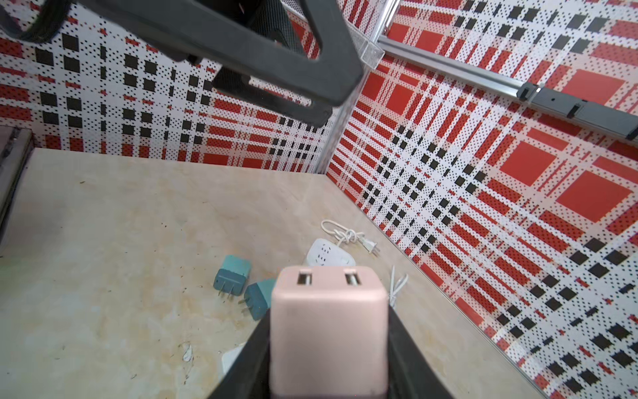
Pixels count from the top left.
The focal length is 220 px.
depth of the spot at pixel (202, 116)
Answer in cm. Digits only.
57.2
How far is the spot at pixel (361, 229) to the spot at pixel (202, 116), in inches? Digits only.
20.3
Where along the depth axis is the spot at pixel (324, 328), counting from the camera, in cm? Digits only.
7.3
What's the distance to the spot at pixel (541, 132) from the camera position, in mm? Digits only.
474
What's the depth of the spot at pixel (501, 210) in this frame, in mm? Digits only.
531
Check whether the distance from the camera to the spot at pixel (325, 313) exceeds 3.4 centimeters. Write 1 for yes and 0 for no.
1
